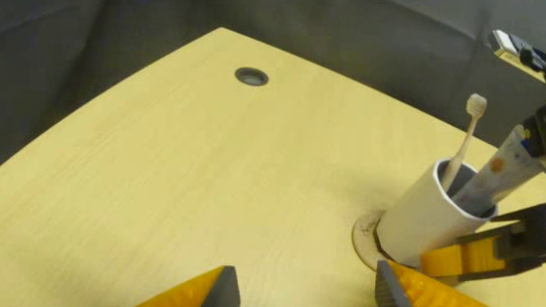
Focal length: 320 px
Prompt: Pick the farther one: pixel column 340, row 284 or the round coaster at column 364, row 231.
Response: round coaster at column 364, row 231

Prompt: What is the depth value of pixel column 266, row 194 in cm? Digits only.
Response: 37.5

Prompt: Which one is closer up, the pale wooden desk at column 149, row 183 or pixel column 359, row 95?
Response: pale wooden desk at column 149, row 183

Prompt: In this photo, does pixel column 147, row 270 lie less than 15 centimetres from the point the shot was taken from? (Y/N)
Response: N.

Prompt: Which is nearer to the camera, would you say: pixel column 205, row 110 or pixel column 508, row 182?
Response: pixel column 508, row 182

Prompt: what is distance of pixel column 433, row 0 to the camera
In cm, please. Digits only.
Response: 57.3

